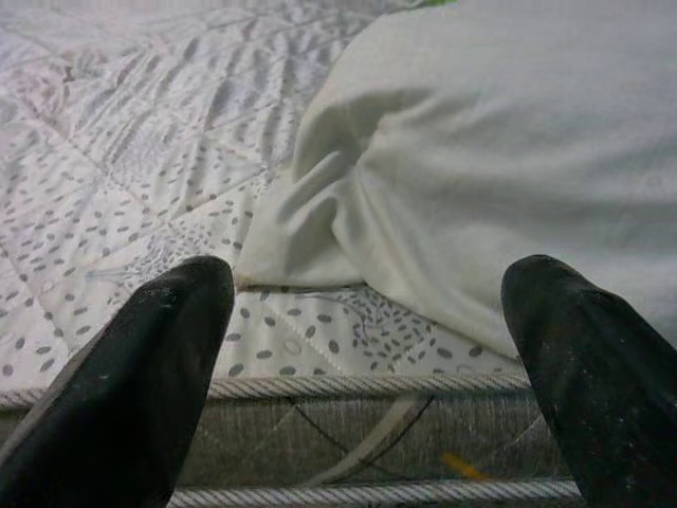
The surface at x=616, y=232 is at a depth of 18.3 centimeters.
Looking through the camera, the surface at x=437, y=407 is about 22.0 centimeters away.
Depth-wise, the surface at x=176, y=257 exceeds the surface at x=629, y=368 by 23.3 centimeters.
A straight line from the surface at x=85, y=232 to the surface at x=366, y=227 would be 21.5 centimeters long.
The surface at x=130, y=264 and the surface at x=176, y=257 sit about 3.1 centimeters from each other.
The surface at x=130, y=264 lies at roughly 29.4 centimeters from the camera.
